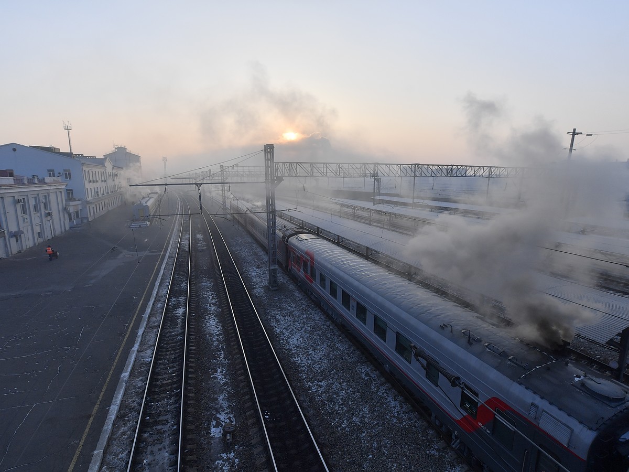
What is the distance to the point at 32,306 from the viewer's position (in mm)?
15375

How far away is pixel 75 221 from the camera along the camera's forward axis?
37.3 metres

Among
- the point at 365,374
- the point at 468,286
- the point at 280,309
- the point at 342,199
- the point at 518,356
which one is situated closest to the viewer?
the point at 518,356

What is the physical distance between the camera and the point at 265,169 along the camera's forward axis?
49.8 ft

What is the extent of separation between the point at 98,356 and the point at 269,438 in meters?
7.66

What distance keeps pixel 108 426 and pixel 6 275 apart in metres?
19.1

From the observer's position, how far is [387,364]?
9.17m

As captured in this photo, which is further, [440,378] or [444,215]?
[444,215]

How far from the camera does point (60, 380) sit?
32.6 ft

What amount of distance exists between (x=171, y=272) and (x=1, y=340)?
897 cm

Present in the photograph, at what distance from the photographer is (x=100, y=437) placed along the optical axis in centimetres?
778

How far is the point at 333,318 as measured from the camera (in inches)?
526

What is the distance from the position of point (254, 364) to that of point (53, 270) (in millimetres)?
18961

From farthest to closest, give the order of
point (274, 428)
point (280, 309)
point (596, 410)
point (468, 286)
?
point (280, 309) > point (468, 286) > point (274, 428) > point (596, 410)

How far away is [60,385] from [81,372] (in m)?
0.67

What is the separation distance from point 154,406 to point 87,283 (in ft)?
43.6

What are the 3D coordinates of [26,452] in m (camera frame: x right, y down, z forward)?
(-6.90, 5.18, 7.38)

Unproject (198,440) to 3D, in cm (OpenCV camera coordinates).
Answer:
(-292, 513, 774)

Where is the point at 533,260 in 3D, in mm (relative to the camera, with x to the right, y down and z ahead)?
(7017, 782, 9883)

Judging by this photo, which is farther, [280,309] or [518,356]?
[280,309]

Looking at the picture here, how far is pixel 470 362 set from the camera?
6250 mm

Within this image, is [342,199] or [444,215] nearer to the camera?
[444,215]

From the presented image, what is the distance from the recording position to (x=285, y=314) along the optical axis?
567 inches
